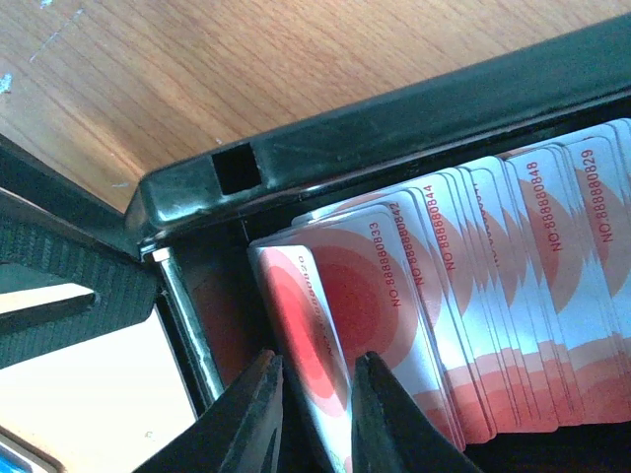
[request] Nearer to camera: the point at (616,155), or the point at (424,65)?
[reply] the point at (616,155)
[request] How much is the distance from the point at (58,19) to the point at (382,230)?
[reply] around 14.2 cm
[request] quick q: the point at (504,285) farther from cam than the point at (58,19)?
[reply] no
